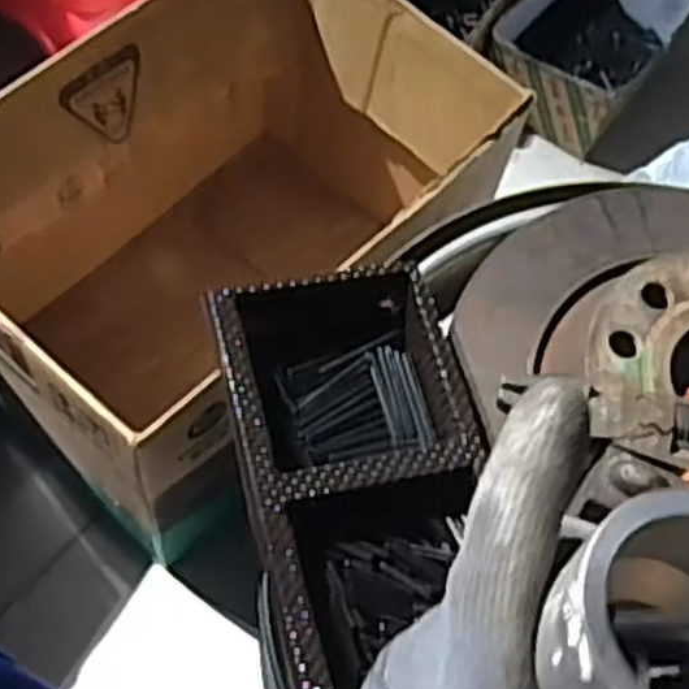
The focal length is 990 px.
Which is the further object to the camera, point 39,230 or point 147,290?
point 147,290

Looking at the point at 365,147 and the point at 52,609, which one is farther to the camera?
the point at 365,147

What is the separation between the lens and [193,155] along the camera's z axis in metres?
0.849

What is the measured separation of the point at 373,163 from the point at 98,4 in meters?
0.289

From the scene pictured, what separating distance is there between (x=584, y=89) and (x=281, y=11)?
322 millimetres

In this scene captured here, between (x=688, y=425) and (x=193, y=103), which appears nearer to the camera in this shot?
(x=688, y=425)

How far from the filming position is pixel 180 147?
0.825 m

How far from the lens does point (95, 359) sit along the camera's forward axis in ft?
2.783

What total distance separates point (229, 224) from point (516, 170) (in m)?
0.300

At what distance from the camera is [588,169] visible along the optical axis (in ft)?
3.335

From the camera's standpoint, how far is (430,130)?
80.0cm

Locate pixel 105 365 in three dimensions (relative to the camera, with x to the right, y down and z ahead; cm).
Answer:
(-20.5, 1.8, 84.7)

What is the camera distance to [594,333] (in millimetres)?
500

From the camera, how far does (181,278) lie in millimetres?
914

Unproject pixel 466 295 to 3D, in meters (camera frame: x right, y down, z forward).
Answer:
(0.066, -0.027, 0.545)

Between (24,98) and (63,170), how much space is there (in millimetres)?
84

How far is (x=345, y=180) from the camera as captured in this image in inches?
37.94

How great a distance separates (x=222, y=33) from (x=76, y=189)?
0.170 metres

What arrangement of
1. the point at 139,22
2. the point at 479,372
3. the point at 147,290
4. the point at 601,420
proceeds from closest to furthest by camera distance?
the point at 601,420
the point at 479,372
the point at 139,22
the point at 147,290

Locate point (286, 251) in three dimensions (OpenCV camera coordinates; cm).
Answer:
(-5.5, -8.9, 94.3)

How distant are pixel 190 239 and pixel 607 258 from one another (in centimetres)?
47.6

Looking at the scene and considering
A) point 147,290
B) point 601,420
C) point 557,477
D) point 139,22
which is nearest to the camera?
point 557,477

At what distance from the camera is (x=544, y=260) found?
22.03 inches
